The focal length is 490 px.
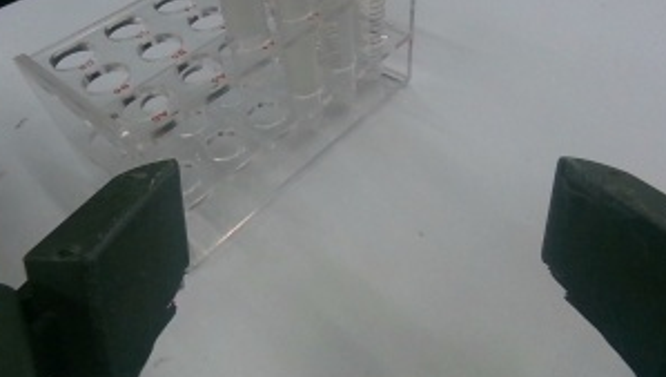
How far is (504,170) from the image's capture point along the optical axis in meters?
0.222

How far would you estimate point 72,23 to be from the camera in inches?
13.64

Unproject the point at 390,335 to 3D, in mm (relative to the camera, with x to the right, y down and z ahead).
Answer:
(21, 53, 176)

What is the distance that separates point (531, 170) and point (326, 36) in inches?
4.33

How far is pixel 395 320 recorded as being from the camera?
18.0 cm

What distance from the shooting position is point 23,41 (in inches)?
13.25

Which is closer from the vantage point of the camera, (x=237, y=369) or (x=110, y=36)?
(x=237, y=369)

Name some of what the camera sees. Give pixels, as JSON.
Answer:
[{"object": "clear rack", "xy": [228, 103]}]

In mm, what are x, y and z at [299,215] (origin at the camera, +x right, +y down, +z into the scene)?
(-15, 12, 216)

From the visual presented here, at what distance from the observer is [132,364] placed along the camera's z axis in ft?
0.249

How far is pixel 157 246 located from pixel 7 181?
0.689 ft

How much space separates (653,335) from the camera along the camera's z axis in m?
0.075

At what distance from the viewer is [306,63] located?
0.667ft

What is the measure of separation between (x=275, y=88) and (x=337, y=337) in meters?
0.101

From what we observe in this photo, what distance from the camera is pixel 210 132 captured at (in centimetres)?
17.9

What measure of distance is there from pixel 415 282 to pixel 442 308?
1.5 centimetres

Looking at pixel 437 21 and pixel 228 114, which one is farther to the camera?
pixel 437 21

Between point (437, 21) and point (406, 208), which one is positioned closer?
point (406, 208)
